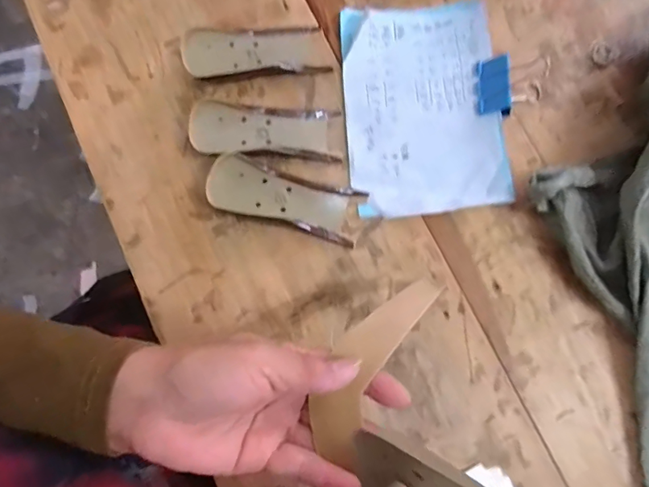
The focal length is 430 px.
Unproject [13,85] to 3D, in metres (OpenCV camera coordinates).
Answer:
(-0.815, -0.416, 1.135)

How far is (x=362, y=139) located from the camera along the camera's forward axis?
0.375 meters

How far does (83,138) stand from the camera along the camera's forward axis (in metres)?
0.364

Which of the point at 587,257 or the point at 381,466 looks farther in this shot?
the point at 587,257

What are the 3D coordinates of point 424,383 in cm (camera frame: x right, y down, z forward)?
(7.7, 10.9, 33.5)

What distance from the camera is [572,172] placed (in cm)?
33.8

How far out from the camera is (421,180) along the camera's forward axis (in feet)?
1.213

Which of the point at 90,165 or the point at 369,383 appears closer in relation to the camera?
the point at 369,383

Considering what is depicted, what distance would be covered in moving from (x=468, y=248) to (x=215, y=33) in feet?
0.928

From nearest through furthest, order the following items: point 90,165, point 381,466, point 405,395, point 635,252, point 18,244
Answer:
1. point 381,466
2. point 405,395
3. point 635,252
4. point 90,165
5. point 18,244

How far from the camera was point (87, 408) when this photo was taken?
0.708 ft

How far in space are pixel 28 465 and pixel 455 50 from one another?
0.427 meters

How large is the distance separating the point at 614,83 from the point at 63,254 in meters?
1.119

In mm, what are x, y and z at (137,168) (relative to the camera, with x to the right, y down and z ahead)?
(-158, -63, 364)

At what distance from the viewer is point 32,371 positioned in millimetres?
221

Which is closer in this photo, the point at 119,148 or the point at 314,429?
the point at 314,429

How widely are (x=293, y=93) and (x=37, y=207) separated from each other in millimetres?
978

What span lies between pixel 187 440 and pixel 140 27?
0.350m

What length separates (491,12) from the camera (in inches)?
15.86

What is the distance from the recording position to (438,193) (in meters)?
0.365

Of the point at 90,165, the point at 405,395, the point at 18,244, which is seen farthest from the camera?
the point at 18,244

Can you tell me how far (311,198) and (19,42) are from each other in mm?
1305

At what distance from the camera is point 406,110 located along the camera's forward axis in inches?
15.08
